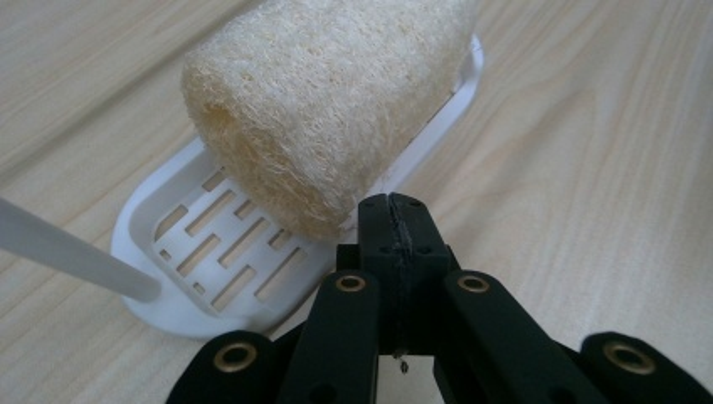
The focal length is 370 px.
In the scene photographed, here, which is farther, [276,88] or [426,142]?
[426,142]

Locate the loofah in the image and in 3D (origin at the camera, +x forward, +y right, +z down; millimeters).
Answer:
(332,101), at (97, -7, -27)

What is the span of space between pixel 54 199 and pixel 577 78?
0.231 metres

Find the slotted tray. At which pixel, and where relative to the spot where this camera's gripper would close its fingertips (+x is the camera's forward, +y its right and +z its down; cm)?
[180, 253], offset (1.9, -7.3, 1.1)

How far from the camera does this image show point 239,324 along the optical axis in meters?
0.118

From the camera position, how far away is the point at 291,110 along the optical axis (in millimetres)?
93

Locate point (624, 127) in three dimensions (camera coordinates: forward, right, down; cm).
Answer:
(15.8, 11.7, -3.3)

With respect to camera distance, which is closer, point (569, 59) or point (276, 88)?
point (276, 88)

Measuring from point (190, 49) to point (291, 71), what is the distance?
112 millimetres

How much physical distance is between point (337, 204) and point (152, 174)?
0.084 m

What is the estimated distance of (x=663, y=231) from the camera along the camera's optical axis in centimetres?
13.7

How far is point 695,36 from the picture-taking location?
0.596ft

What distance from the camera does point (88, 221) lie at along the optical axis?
5.42 inches

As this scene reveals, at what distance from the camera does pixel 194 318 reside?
0.115m

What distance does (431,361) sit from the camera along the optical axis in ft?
0.342

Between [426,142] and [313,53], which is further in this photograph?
[426,142]

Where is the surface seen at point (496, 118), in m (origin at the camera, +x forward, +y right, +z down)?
(0.160, 0.062, -0.037)

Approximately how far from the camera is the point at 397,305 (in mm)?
79

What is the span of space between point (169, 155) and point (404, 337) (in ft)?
0.404
